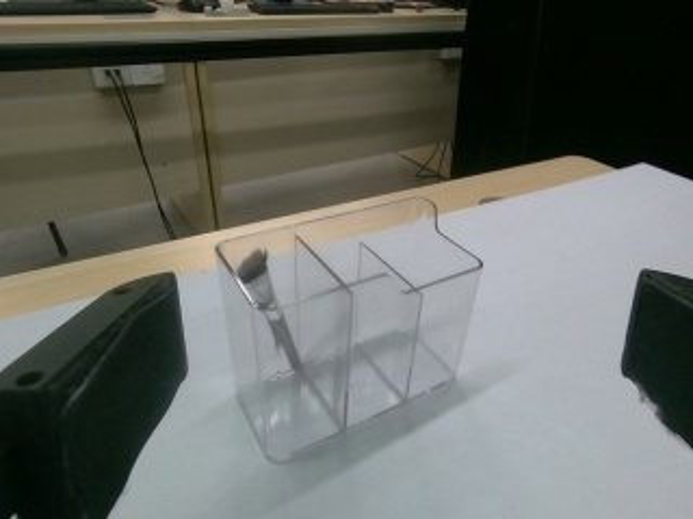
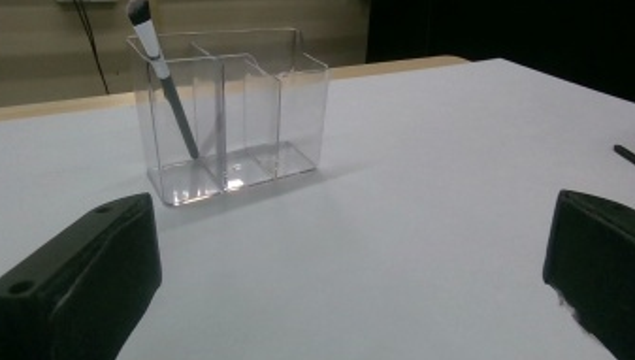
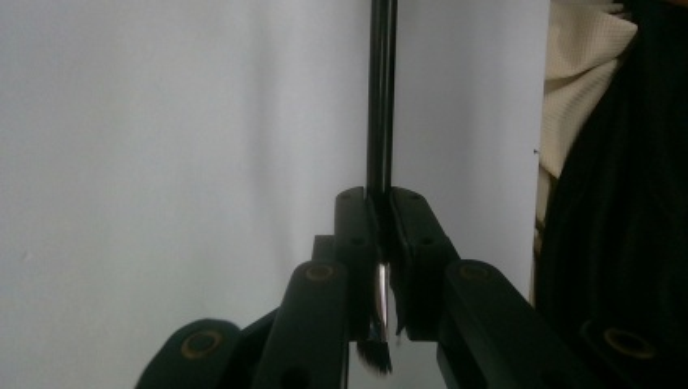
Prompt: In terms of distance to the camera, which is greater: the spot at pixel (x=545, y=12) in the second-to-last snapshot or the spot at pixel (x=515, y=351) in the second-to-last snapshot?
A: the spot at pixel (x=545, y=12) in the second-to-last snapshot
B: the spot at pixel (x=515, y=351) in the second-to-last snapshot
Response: A: the spot at pixel (x=545, y=12) in the second-to-last snapshot

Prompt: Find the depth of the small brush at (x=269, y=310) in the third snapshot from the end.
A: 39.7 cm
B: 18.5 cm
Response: B: 18.5 cm

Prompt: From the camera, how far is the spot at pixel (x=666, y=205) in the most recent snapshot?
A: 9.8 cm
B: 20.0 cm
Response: B: 20.0 cm

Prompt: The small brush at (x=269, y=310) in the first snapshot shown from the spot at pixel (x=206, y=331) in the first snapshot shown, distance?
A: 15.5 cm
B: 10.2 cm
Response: A: 15.5 cm

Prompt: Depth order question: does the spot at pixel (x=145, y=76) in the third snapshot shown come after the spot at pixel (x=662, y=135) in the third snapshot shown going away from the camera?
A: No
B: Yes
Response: A: No

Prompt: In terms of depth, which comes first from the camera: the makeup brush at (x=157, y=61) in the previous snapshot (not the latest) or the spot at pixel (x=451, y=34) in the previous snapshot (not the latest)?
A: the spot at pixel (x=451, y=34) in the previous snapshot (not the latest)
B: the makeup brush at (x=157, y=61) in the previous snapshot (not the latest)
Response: B: the makeup brush at (x=157, y=61) in the previous snapshot (not the latest)

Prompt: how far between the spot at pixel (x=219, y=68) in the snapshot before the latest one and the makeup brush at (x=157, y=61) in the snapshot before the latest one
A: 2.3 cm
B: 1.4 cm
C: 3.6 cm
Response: C: 3.6 cm

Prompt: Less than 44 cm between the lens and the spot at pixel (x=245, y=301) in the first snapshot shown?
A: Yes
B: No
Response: A: Yes

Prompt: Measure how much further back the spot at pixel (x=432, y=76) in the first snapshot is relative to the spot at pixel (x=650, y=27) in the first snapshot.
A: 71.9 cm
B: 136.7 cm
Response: A: 71.9 cm

